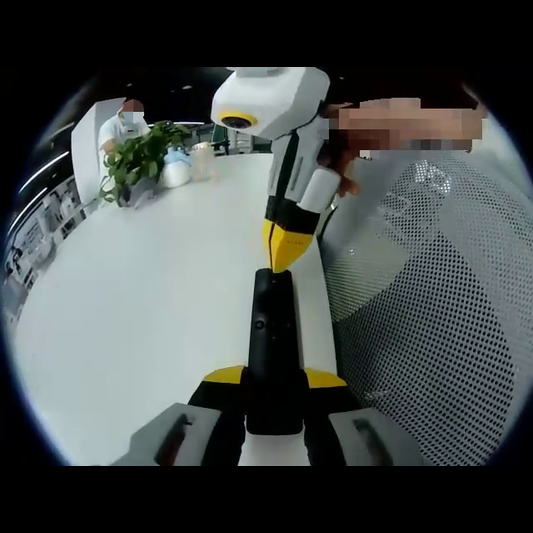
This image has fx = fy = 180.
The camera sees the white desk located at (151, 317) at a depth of 5.9 inches.
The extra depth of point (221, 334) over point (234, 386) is 2.6 inches.
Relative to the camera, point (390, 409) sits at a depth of 3.3 inches.
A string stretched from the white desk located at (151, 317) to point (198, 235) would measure 6.0 inches.
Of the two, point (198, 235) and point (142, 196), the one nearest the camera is point (198, 235).
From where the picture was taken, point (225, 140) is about 50.5 inches away.
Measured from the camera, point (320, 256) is 8.6 inches away.
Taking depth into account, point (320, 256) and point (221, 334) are 5.9 inches apart.
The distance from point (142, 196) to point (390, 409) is 26.2 inches.
